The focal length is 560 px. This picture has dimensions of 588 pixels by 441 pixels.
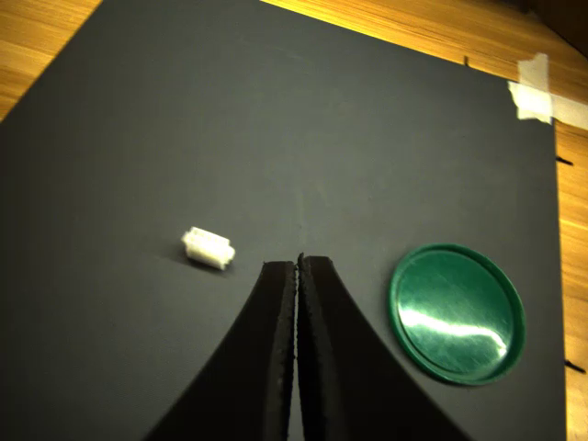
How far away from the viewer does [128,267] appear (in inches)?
12.15

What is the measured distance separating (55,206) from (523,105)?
326 mm

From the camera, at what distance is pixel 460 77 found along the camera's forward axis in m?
0.417

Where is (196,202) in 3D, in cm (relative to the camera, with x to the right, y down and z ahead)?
(-5.9, -1.1, 33.3)

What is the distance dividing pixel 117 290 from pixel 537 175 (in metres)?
0.278

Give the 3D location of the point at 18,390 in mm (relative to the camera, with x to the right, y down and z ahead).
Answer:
(-133, 82, 272)

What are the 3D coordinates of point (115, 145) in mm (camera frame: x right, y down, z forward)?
(-110, -46, 345)

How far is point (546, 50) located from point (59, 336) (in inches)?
16.04

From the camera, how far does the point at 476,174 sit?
370 mm

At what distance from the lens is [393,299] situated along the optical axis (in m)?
0.317

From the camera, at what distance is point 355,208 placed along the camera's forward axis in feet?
1.129

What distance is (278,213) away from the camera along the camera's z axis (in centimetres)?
33.7

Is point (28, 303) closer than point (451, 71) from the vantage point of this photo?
Yes

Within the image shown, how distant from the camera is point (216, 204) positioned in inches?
13.19

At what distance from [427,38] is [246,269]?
0.803 feet

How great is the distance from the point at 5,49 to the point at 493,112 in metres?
0.337

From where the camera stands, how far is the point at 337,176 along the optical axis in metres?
0.355

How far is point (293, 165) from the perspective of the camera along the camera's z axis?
35.5 centimetres

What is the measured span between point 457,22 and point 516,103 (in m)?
0.088
